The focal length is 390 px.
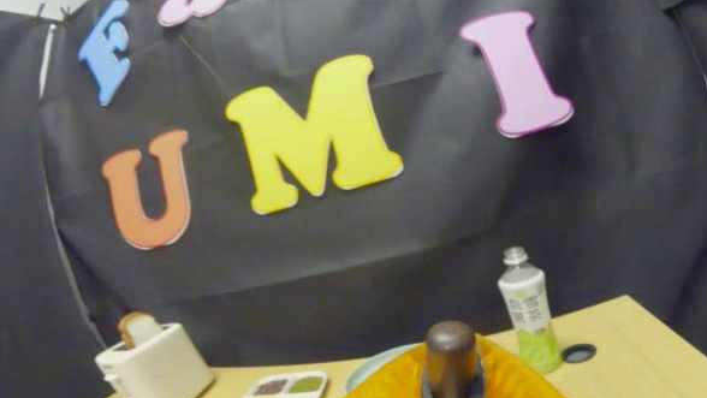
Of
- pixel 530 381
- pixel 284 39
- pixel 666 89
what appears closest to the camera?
pixel 530 381

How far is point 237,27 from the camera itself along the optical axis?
82.5cm

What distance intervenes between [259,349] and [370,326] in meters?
0.306

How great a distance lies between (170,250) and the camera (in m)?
0.899

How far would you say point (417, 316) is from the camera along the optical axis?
0.780m

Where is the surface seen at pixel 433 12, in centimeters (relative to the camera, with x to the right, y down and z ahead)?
(15.2, -46.9, 74.5)

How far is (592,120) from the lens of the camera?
0.668 metres

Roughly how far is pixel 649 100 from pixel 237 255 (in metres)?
0.996

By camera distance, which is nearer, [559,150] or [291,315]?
[559,150]

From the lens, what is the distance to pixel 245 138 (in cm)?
83.7

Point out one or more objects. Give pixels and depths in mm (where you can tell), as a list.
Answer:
- small compartment tray (286, 391): 609 mm
- spoon (451, 345)
- pale plate (378, 362)
- white holder (158, 363): 593 mm

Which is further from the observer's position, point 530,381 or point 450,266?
point 450,266

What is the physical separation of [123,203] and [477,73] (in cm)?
96.2

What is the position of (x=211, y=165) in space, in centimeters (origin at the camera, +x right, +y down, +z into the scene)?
(-33.8, -8.5, 85.9)

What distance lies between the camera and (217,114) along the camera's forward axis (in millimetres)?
848

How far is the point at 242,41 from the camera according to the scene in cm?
82.4

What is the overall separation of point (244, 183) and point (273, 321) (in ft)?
1.192

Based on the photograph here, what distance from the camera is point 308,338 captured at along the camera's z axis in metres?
0.840
